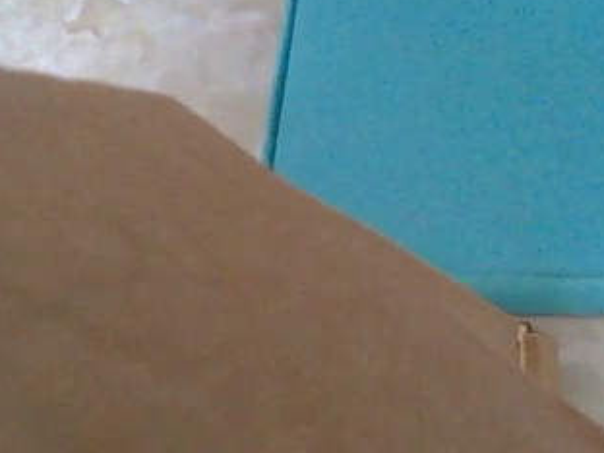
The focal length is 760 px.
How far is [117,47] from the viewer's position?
0.42m

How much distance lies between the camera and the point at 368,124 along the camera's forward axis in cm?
27.9

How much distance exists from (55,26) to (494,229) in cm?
31.9

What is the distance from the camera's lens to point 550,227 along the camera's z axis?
0.755 feet

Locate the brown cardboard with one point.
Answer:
[136, 430]

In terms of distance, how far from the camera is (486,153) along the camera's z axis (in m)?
0.25

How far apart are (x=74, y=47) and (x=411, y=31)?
23.1 cm

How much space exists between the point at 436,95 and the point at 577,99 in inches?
1.98

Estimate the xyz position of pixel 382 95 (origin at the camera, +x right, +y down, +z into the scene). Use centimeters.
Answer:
(3.0, -4.8, 28.0)

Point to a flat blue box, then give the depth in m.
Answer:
[581,91], 0.238 m

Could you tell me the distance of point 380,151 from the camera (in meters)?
0.27

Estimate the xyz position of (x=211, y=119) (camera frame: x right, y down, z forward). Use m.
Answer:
(-0.042, -0.050, 0.365)

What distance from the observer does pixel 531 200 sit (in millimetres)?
236

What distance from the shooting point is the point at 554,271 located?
0.23 metres

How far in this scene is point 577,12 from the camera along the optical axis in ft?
0.81
